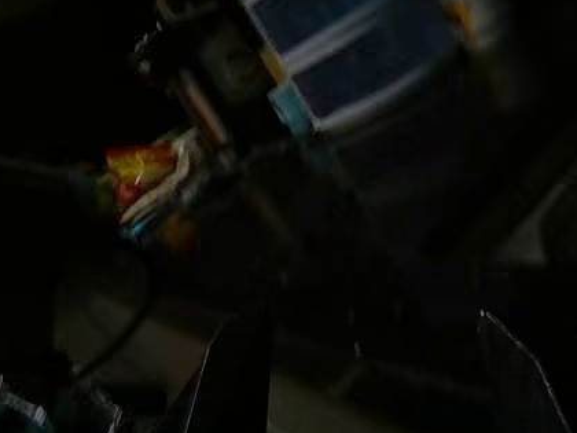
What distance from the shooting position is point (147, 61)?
90.2 cm

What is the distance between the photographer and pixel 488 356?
0.311 feet

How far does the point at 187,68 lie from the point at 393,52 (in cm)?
38.9

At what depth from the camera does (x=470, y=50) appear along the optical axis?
2.263ft

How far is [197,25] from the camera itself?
0.930m

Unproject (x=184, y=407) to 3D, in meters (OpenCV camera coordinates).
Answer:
(-0.014, 0.026, 0.075)

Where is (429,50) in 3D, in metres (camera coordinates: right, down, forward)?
(0.180, -0.213, 0.699)

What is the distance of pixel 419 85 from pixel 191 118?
43.8 centimetres

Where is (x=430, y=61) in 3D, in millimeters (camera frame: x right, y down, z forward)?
(181, -198, 693)

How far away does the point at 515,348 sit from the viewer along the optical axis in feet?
0.280

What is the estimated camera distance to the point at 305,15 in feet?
2.293

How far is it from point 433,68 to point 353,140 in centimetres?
14.0

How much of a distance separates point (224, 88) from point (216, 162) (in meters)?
0.128

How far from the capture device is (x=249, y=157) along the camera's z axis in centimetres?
94.1

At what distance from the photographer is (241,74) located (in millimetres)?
955

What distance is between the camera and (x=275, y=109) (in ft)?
3.099

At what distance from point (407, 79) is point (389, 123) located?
6.6 centimetres
